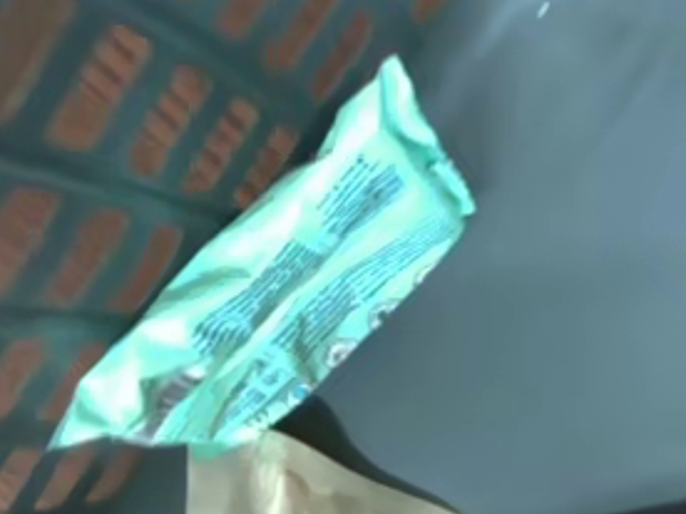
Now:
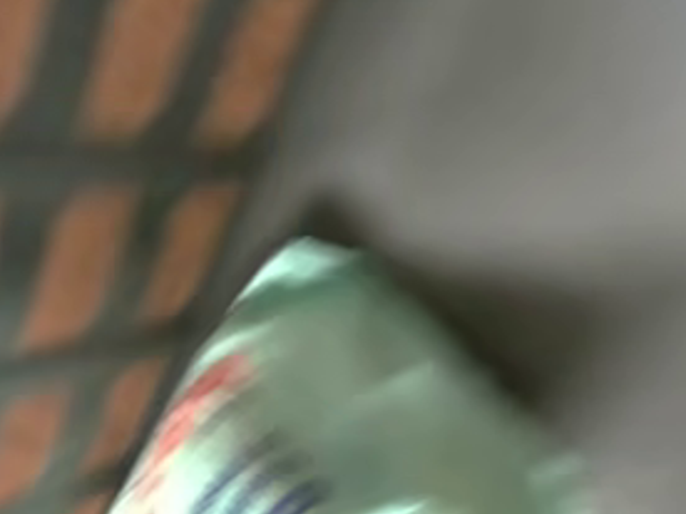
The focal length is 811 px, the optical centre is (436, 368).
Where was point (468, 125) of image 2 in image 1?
hidden
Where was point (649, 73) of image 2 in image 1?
[489, 207]
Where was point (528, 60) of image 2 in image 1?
hidden
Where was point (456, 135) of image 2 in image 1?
hidden
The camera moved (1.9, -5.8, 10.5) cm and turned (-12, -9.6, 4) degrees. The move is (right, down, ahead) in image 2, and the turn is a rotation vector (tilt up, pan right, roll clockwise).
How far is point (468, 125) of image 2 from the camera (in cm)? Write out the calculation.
In image 1: hidden, so can't triangulate
Estimated depth ≈ 14.1 cm
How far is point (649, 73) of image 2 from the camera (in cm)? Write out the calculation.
In image 1: (489, 207)
Lens distortion: small
Corrected for the turn = (489, 207) rotated by (12, 9.6, -4) degrees = (618, 4)
Parallax in y = 4 − 73 = -69 px
Pixels from centre = 4 − 368 = -364 px
Depth = (focal length × move down − pixels from centre × move ahead) ÷ parallax = (811 × (-5.8) − (-364) × 10.5) ÷ (-69) = (-4703.8 − (-3822)) ÷ (-69) = -881.8 ÷ (-69) = 12.8 cm
